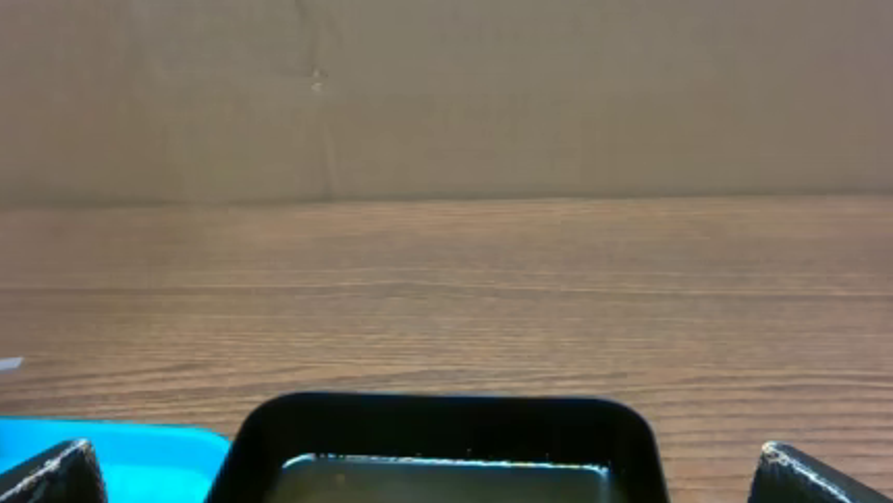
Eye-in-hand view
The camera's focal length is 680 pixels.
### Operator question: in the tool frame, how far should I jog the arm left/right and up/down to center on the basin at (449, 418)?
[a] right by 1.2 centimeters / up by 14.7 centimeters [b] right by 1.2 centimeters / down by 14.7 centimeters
b

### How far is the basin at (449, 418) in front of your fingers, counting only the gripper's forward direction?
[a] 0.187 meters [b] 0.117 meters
a

